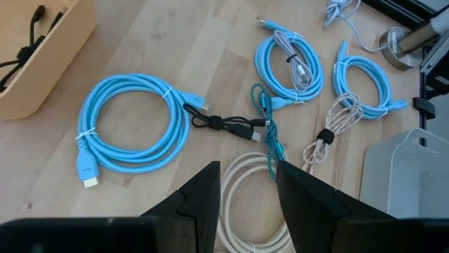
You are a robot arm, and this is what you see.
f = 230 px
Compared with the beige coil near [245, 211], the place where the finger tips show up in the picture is higher.
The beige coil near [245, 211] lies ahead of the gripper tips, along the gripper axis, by 15.7 cm.
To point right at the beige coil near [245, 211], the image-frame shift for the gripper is down.
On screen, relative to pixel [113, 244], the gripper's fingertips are higher.
